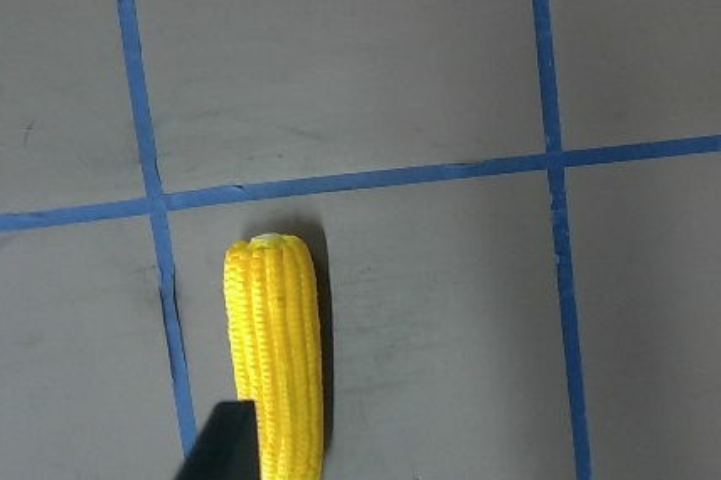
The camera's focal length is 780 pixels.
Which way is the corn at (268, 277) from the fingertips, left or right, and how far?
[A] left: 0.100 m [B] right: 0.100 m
[A] left: 0.100 m
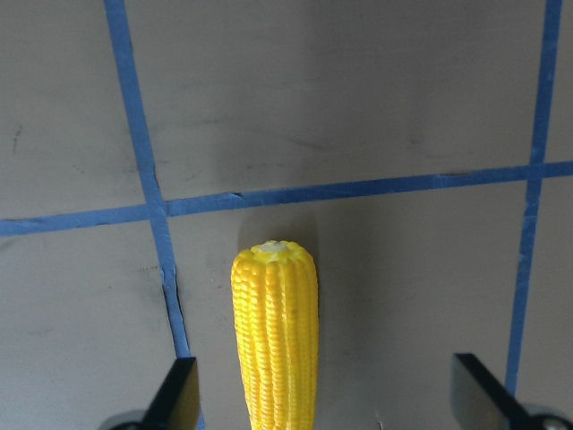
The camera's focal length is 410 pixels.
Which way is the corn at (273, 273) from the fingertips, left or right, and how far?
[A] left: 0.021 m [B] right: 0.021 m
[A] left: 0.021 m
